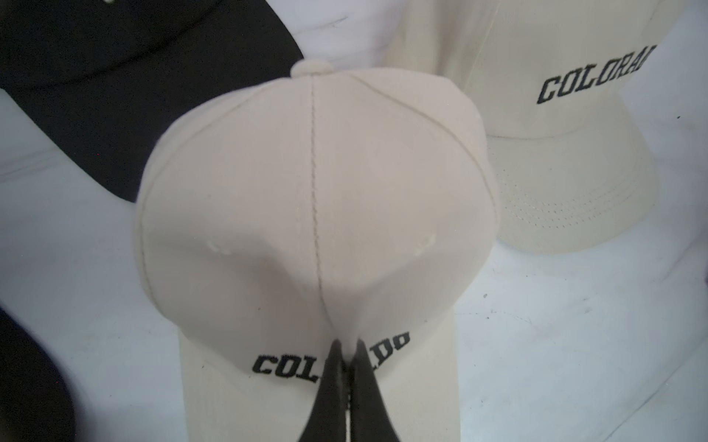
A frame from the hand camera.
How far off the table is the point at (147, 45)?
It's 3.2 centimetres up.

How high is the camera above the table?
It's 17.0 centimetres up.

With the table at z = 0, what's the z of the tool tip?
The tips are 6.7 centimetres up.

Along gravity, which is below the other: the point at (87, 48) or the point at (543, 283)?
The point at (543, 283) is lower.

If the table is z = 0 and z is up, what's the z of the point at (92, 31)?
Its height is 4.0 centimetres.

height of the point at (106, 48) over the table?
Its height is 3.5 centimetres.

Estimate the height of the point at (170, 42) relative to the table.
It's 2.7 centimetres up.

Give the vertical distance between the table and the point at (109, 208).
It's 0.0 centimetres up.

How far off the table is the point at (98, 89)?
Its height is 2.3 centimetres.

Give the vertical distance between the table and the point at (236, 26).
It's 1.7 centimetres up.

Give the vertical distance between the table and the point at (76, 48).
It's 3.4 centimetres up.

